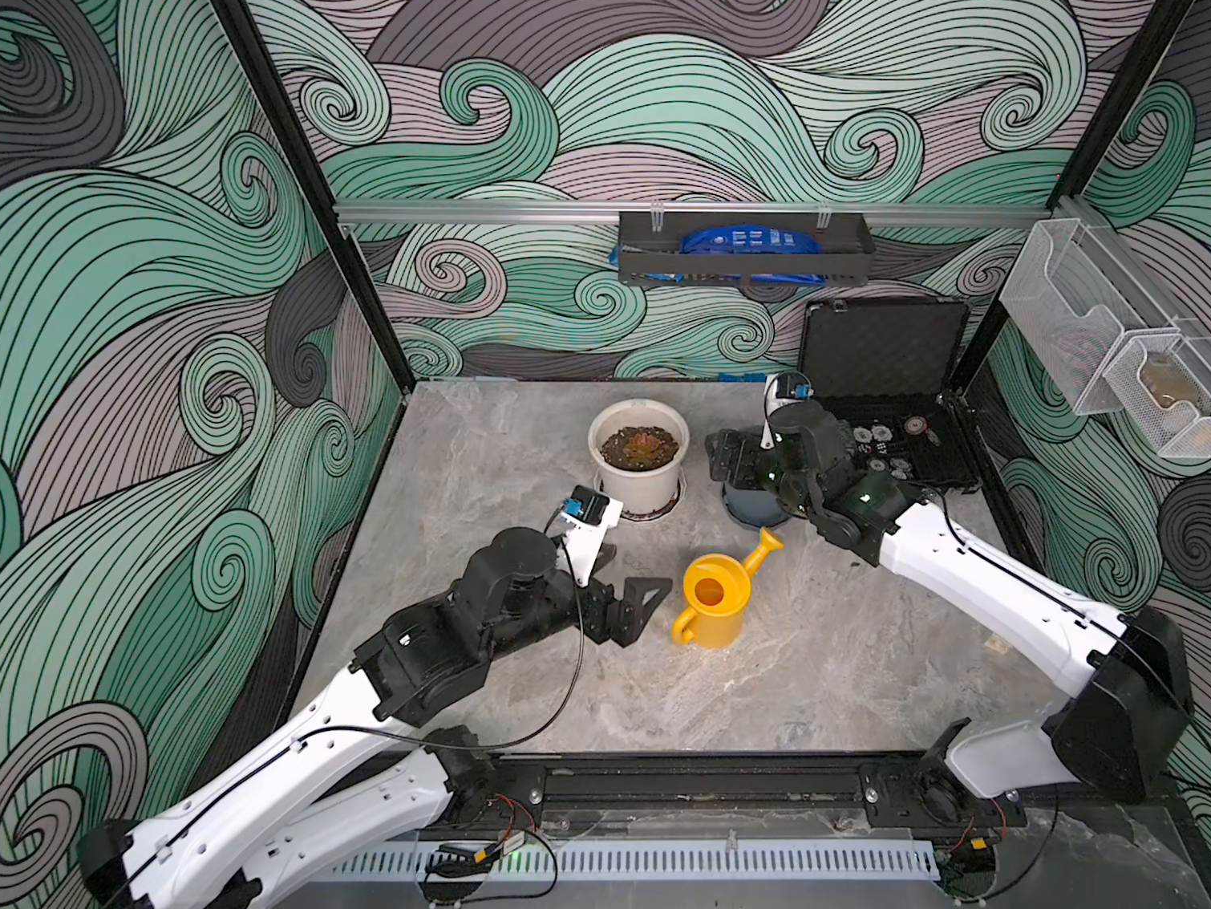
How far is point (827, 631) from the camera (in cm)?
89.6
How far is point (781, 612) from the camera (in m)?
0.912
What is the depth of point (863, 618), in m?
0.909
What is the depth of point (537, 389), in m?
1.226
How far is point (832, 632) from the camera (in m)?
0.892
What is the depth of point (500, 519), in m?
1.019
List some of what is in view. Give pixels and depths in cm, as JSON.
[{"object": "red-green succulent in white pot", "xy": [633, 448], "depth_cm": 97.9}]
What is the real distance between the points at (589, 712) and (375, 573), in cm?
42.6
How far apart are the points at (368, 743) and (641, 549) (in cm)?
56.8
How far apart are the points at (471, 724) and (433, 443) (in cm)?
53.3
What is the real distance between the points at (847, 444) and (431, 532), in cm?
75.8
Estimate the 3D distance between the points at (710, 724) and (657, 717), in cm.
7.4
